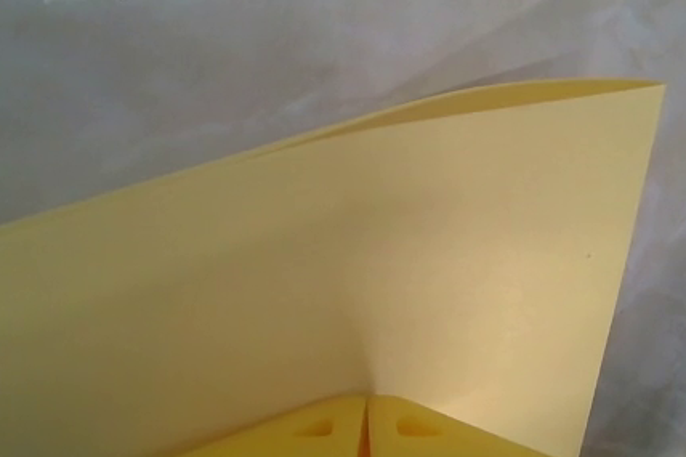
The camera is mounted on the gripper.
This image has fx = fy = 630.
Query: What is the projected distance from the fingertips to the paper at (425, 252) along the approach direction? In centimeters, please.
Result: 0.6
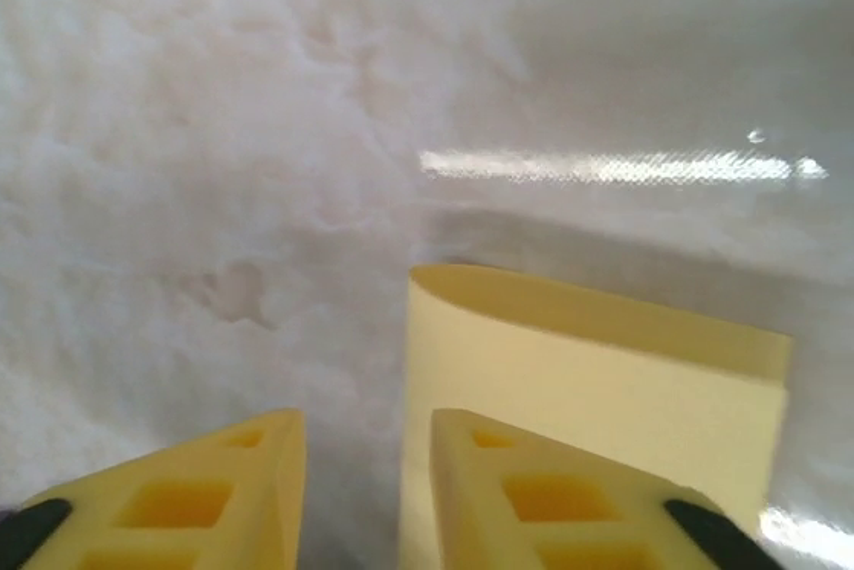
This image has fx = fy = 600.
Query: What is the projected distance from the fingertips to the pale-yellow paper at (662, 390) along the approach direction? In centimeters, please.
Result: 2.6
